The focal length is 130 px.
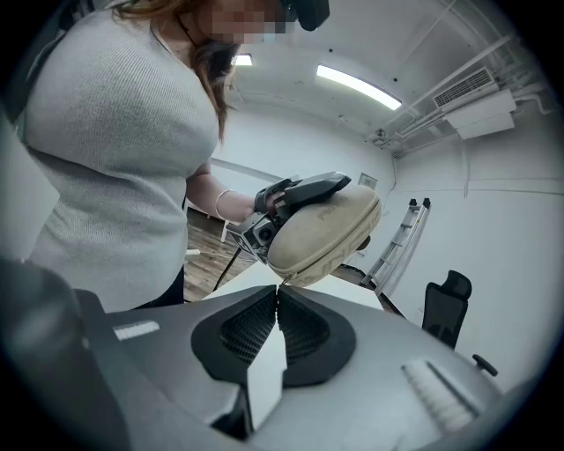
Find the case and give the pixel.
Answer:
(322, 231)

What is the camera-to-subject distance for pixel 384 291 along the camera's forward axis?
1795mm

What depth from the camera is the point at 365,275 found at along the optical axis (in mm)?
2478

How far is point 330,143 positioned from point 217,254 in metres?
2.973

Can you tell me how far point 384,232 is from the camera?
2.330 m

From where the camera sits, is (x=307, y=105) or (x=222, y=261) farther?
(x=307, y=105)

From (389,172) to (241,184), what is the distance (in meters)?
3.353

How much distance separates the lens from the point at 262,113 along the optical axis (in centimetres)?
246.8

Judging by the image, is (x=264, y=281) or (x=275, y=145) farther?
(x=275, y=145)

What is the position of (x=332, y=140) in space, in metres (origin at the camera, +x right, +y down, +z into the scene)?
(1.108, -1.704, 2.442)

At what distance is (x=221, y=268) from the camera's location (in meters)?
1.592

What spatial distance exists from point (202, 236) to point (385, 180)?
152.71 inches

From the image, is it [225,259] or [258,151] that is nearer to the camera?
[225,259]

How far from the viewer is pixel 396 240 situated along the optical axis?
6.049 feet

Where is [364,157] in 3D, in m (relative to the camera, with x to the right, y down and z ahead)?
(1.813, -1.382, 2.420)

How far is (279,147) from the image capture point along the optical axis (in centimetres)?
257.6

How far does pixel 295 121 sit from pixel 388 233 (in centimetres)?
299.6

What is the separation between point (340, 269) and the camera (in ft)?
8.676
